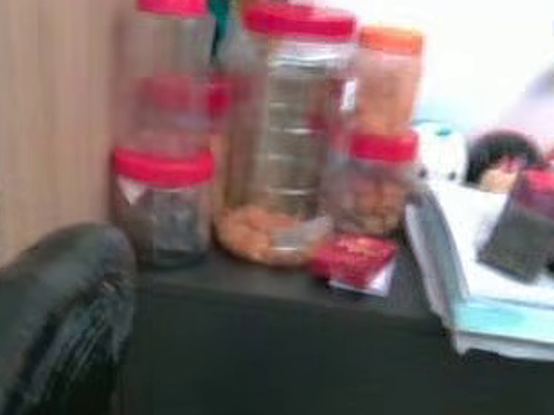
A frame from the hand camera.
### What distance separates the small red packet @ (349, 259) from the camera? Report lengths in centimetres. Leave out the unit.
73

### Does the small red packet @ (349, 259) fit in 20 centimeters of space side to side?
Yes.

